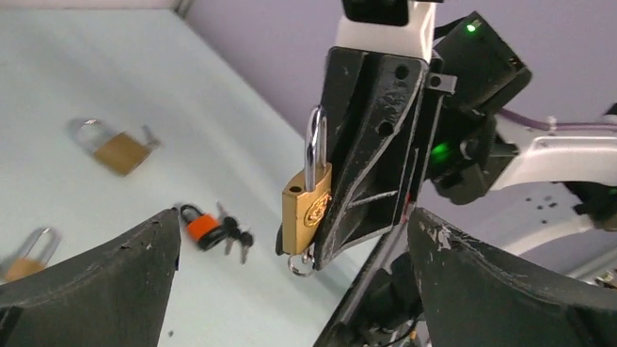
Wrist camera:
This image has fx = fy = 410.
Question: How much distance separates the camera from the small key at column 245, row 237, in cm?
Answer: 59.9 cm

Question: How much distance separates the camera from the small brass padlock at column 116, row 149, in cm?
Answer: 55.8 cm

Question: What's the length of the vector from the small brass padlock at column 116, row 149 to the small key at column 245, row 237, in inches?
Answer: 8.7 in

